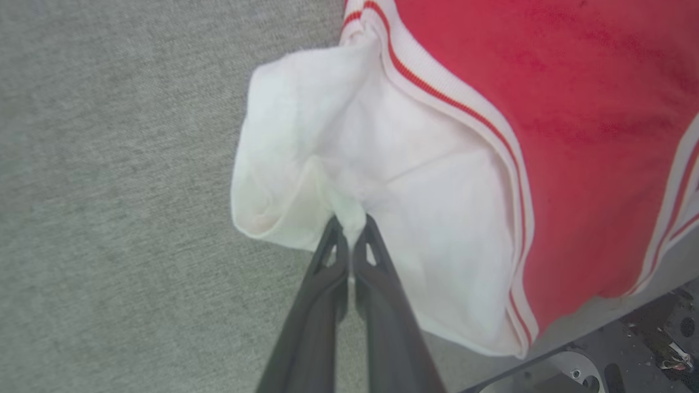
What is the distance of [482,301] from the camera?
0.441 ft

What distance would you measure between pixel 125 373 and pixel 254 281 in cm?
6.0

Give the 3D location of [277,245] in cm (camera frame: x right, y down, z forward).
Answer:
(-2.8, 1.9, 12.8)

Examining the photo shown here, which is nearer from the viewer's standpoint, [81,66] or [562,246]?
[81,66]

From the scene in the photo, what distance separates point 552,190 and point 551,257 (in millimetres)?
30

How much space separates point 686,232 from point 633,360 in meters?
0.333

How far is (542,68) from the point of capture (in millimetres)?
133

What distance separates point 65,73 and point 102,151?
0.032m

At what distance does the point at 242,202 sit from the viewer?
0.398 ft

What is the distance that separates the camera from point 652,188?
0.462 ft

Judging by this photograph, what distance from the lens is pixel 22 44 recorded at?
0.117 m

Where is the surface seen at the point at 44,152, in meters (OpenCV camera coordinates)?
(-0.111, -0.016, 0.117)

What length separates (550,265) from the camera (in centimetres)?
14.0

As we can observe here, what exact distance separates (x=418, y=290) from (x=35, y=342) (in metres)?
0.149

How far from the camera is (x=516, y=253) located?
135mm

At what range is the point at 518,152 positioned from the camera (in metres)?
0.135

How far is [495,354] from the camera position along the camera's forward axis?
5.50 inches

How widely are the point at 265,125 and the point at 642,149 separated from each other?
0.168 m

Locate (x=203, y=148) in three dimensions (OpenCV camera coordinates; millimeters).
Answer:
(-55, -18, 123)
